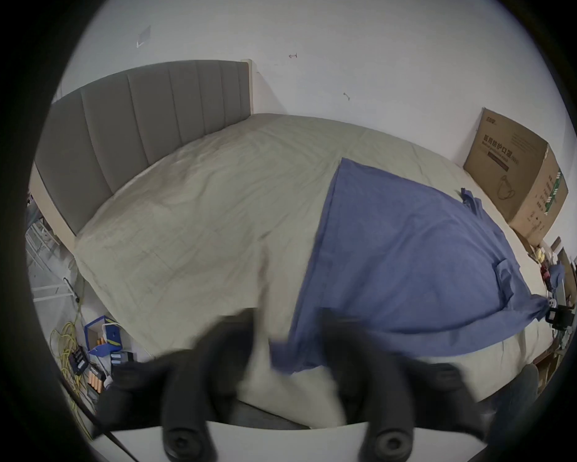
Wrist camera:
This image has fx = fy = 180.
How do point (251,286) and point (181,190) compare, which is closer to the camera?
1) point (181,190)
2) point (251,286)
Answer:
2
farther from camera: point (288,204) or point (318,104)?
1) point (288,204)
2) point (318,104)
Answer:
2
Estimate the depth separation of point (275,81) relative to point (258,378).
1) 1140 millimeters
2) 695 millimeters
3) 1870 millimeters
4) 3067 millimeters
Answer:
2
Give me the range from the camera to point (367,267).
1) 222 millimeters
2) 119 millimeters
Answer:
1
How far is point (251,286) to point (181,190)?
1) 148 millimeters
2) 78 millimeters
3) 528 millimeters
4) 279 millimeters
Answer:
4
